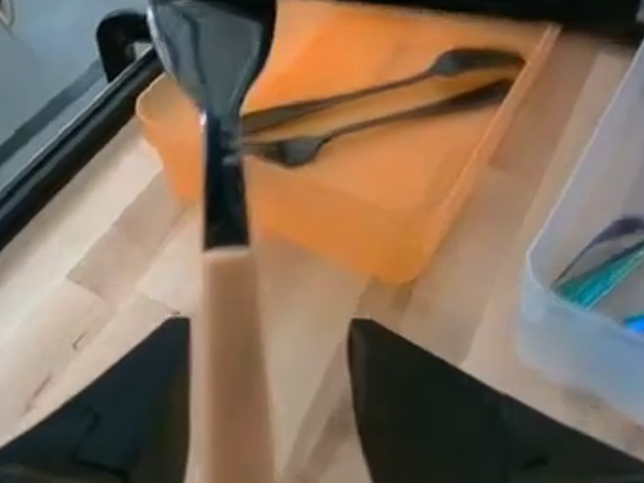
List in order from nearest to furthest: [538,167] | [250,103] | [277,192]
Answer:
1. [277,192]
2. [538,167]
3. [250,103]

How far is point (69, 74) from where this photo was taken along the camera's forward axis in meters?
1.895

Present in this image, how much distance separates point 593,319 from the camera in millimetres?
257

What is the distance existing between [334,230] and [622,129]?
201 millimetres

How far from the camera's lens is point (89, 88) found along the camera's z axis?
1.844 metres

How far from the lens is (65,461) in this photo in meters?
0.056

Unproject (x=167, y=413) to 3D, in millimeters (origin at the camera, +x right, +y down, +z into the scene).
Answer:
(-20, 22, 76)

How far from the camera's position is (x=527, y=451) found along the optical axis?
0.218 feet

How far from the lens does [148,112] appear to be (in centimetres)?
34.5

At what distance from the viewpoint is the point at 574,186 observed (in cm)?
32.4

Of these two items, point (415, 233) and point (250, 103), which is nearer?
point (415, 233)

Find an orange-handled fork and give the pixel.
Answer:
[214, 271]

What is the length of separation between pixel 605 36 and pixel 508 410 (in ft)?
1.488

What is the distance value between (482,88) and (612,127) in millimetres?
93

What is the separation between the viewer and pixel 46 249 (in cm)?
36.0

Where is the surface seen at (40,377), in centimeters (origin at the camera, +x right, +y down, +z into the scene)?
(-15.0, 7.3, 30.7)

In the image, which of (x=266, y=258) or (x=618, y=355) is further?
(x=266, y=258)

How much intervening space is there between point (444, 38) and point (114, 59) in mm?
254
